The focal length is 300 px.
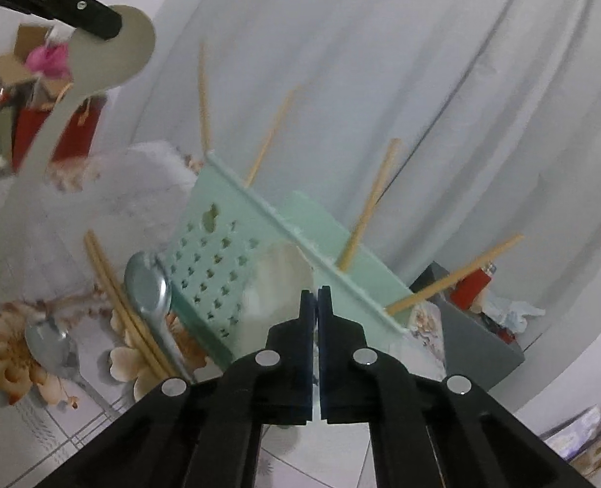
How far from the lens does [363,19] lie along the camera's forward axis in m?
0.74

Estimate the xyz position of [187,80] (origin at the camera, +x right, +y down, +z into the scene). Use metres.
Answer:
(-0.399, -0.557, 0.881)

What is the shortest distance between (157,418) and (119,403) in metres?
0.14

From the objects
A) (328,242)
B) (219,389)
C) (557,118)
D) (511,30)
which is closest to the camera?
(219,389)

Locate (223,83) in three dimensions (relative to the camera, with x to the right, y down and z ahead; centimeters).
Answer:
(-25.8, -51.9, 86.3)

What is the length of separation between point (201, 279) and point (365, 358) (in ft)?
0.55

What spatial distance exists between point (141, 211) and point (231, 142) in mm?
665

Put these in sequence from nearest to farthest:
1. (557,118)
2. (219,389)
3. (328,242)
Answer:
1. (219,389)
2. (328,242)
3. (557,118)

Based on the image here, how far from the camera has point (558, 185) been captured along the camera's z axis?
925 mm

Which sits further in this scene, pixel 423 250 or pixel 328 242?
pixel 423 250

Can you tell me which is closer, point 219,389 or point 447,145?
point 219,389

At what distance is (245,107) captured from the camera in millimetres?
875

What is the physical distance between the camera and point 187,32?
2.728ft

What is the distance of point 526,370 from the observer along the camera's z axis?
0.97 meters

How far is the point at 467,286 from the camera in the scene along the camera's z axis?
0.91m

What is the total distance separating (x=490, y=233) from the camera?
1065 millimetres

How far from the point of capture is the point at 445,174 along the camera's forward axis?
87.5cm

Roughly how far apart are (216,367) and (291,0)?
103.5 cm

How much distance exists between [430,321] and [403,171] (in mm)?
532

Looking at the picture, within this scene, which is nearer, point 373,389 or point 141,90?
point 373,389

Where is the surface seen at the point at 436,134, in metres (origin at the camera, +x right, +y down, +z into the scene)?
(0.424, -0.338, 0.828)

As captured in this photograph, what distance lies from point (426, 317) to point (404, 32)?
0.83 metres

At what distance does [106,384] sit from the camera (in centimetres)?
15.7
